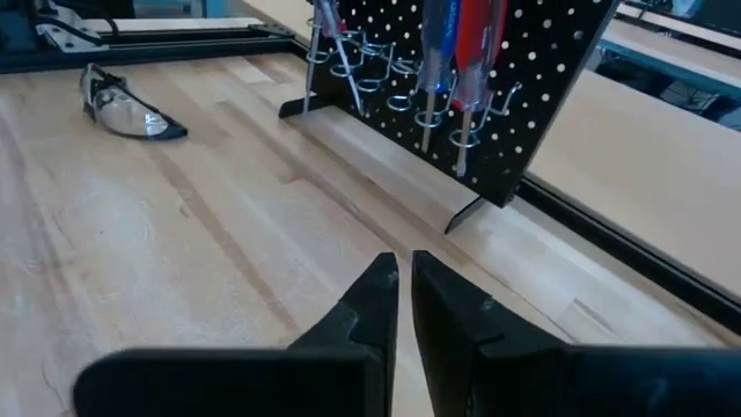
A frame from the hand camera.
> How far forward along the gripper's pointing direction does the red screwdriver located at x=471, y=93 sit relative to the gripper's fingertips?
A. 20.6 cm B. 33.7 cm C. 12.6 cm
A.
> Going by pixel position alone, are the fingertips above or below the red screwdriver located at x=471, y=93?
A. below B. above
A.
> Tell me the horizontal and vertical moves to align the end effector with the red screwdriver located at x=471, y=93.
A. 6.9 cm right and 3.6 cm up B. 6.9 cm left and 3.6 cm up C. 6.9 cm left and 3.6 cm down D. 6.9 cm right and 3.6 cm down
A.
